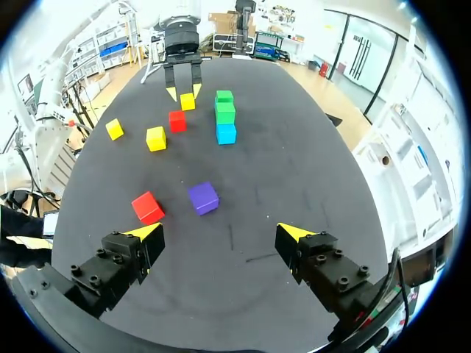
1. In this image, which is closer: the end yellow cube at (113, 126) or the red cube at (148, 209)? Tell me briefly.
Going with the red cube.
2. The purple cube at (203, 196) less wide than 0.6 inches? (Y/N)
N.
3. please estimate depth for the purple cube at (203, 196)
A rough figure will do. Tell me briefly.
Roughly 7 inches from the viewpoint.
